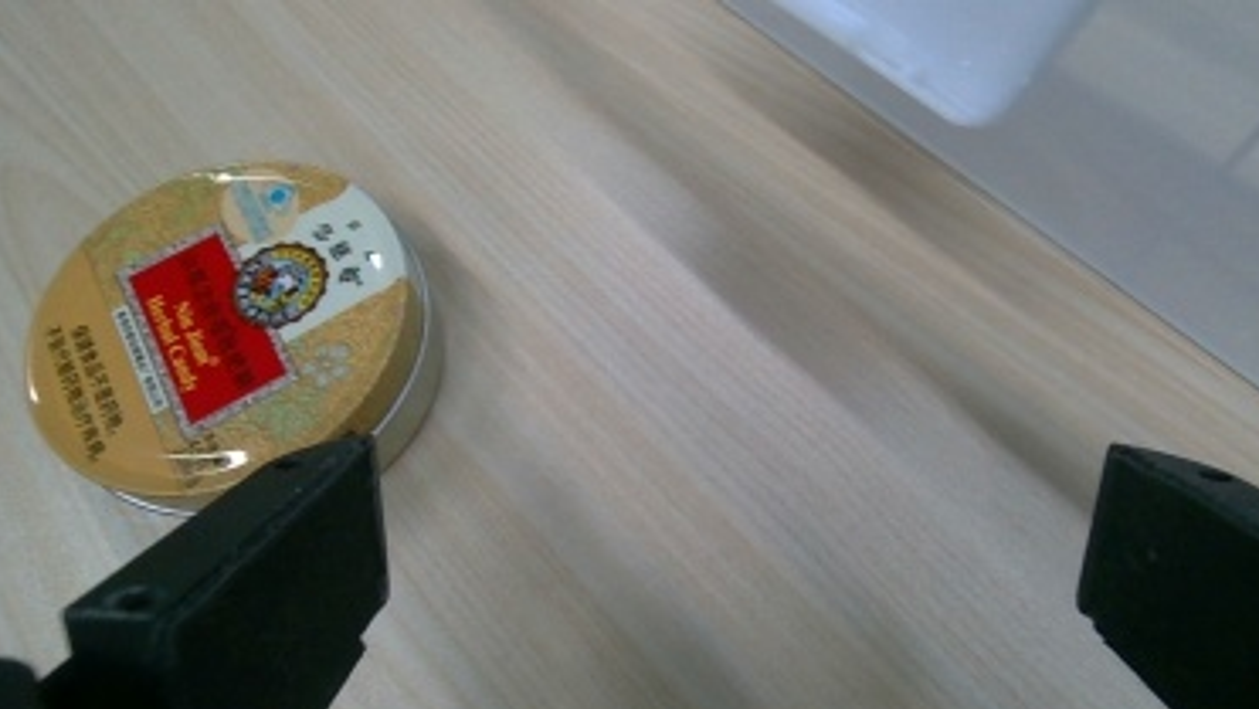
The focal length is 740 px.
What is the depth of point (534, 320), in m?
0.157
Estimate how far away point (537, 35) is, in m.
0.189
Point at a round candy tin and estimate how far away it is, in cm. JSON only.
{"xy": [235, 337], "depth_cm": 13.0}
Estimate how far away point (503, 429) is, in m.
0.148
